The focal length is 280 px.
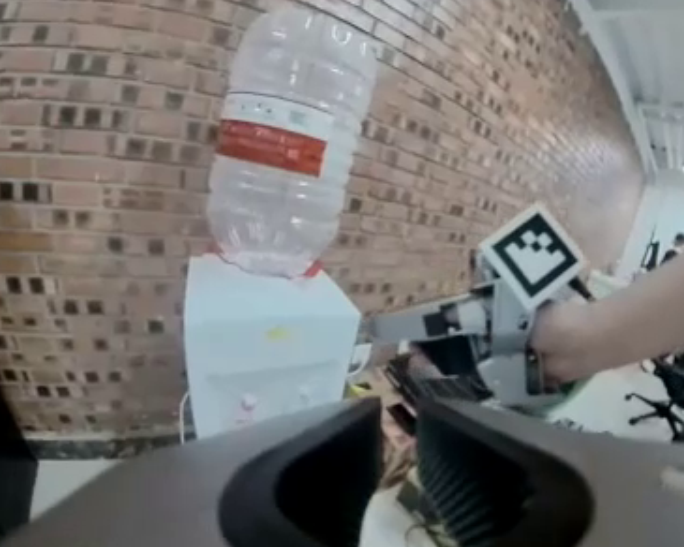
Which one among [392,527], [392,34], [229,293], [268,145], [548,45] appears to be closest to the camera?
[268,145]

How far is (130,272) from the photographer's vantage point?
0.684 meters

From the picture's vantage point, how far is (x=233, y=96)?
38.6cm

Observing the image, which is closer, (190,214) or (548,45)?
(190,214)

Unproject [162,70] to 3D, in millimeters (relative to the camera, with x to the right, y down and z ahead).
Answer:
(-437, -463, 531)

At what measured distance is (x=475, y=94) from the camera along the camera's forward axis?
91.4 cm

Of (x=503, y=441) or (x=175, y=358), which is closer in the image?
(x=503, y=441)

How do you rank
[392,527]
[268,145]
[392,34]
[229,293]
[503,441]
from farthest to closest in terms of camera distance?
[392,527], [392,34], [229,293], [268,145], [503,441]

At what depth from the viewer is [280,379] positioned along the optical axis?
0.497 meters

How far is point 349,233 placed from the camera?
0.932 meters

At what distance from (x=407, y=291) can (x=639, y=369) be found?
10.337 ft

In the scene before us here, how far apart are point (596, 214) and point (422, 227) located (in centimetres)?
226.5

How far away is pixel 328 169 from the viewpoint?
0.434 meters

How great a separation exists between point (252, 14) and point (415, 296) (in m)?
1.137

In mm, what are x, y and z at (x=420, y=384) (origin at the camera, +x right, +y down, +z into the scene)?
(300, 442, 1038)

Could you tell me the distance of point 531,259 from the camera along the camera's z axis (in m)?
0.181

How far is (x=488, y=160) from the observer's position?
1078mm

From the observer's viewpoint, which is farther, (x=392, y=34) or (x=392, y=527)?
(x=392, y=527)

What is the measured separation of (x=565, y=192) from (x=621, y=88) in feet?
4.507

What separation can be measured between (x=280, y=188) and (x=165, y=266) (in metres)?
0.507

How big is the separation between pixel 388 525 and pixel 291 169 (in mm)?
1188

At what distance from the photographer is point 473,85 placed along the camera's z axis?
2.923ft

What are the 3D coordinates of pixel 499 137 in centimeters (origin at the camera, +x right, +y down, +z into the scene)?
(68.7, -61.3, 105.7)
